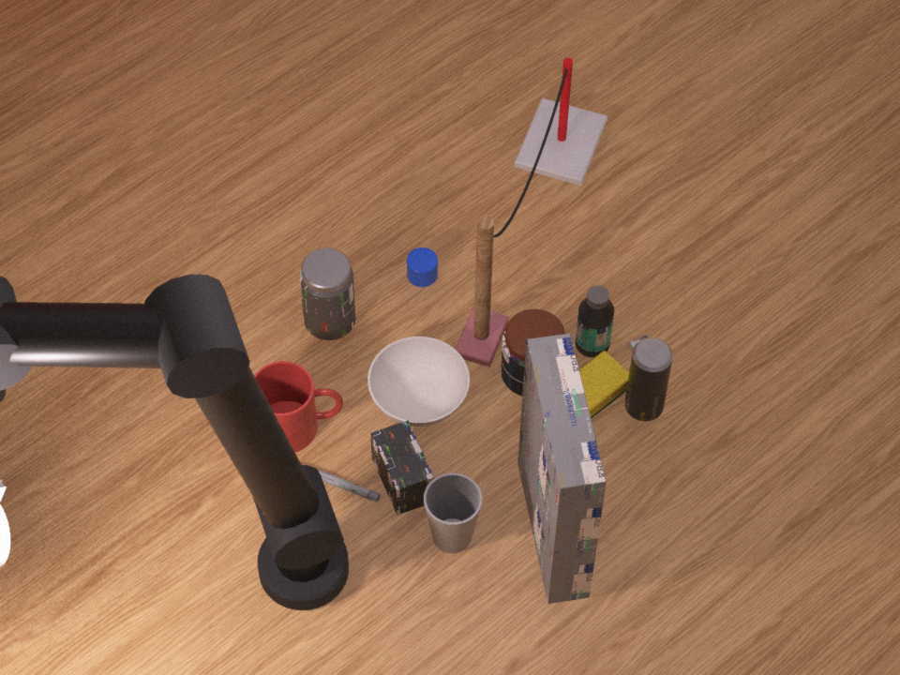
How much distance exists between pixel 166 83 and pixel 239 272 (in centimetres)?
36.8

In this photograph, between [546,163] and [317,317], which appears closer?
[317,317]

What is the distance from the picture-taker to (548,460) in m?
2.423

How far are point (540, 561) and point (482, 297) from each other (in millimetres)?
362

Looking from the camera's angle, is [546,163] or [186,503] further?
[546,163]

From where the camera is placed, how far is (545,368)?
244.9cm

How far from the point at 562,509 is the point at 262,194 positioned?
80.5cm

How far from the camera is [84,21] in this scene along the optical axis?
123.94 inches

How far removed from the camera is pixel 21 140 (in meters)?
3.020

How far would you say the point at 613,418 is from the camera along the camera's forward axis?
2.767m

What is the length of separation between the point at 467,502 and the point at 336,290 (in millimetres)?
340

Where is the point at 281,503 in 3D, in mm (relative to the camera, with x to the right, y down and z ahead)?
(-197, 195, 2404)

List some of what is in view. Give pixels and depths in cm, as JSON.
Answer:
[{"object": "jar", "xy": [327, 293], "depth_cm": 273.7}, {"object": "box", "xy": [560, 468], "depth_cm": 237.5}]

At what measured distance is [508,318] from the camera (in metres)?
2.842

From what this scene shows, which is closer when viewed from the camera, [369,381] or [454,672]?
[454,672]

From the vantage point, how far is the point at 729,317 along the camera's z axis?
9.377 feet

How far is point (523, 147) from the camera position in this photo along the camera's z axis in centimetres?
300.0

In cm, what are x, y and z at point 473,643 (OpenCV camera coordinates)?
(3.0, 38.6, 258.5)
